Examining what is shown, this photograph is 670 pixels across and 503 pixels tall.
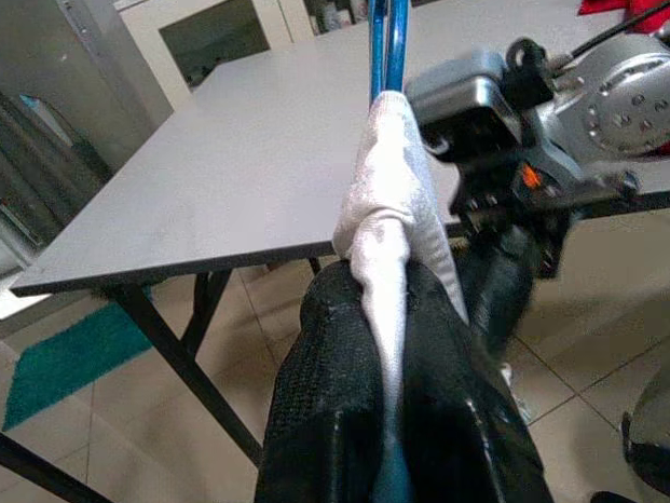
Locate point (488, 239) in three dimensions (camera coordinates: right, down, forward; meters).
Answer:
(0.075, -0.006, 0.214)

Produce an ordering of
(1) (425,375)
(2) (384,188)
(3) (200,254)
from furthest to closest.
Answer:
(3) (200,254), (2) (384,188), (1) (425,375)

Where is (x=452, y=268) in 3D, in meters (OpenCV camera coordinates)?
(0.026, 0.004, 0.097)

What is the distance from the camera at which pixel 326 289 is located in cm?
7.4

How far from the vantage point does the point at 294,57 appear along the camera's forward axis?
2.828 feet

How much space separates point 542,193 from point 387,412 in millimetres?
177

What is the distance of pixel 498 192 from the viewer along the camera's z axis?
20.7 cm

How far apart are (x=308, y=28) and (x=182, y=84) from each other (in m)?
0.333

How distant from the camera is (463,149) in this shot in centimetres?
20.2

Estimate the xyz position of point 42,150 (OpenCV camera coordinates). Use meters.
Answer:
(-0.774, -0.267, 1.156)

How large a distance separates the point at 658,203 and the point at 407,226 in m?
0.272

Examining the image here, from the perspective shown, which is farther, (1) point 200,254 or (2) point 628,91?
(1) point 200,254

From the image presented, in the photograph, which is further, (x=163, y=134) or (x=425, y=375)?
(x=163, y=134)

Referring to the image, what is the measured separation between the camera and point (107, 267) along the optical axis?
1.471ft

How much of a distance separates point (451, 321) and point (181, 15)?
1.099m

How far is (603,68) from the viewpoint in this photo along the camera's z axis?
209 mm

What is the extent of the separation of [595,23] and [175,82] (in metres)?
0.849

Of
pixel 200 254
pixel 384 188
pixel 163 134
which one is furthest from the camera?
pixel 163 134

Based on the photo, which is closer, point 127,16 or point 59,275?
point 59,275

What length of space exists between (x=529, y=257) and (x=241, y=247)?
26.2 centimetres

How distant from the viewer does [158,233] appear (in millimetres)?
468

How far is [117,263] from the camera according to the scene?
0.448 meters

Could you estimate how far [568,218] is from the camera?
0.706 ft
